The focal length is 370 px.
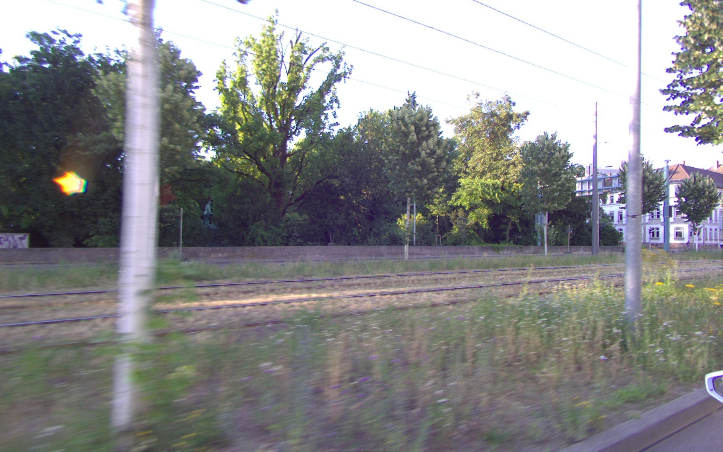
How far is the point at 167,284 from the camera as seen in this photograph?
877 centimetres

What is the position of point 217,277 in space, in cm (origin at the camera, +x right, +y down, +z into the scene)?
(-392, 126, 990)

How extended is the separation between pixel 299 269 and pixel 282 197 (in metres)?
16.2

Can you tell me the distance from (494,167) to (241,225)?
28137 mm

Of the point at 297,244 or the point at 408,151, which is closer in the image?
the point at 408,151

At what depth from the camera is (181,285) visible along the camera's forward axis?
28.9ft

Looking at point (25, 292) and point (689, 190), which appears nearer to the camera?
point (25, 292)

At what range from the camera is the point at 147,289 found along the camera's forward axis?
8.28m

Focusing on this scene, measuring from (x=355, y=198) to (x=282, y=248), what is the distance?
7331mm

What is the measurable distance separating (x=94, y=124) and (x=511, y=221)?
1623 inches

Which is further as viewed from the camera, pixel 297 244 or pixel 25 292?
pixel 297 244

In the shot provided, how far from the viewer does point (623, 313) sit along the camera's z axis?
462 centimetres

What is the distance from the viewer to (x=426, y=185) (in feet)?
54.2

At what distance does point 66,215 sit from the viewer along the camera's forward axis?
20.1m

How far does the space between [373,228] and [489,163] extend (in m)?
22.6

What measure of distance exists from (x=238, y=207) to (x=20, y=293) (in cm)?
1712

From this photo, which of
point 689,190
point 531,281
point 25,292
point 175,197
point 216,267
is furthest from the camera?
point 689,190

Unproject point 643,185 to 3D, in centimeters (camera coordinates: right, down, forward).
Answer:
(1953, -292, 2592)

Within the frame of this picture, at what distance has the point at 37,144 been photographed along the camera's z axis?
19355mm

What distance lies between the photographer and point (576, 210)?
140 feet

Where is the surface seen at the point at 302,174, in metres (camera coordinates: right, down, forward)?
(-4.58, -3.84, 27.49)

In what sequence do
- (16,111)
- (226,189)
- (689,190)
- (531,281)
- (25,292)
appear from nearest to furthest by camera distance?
(25,292), (531,281), (16,111), (226,189), (689,190)

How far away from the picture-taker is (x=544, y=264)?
1572cm
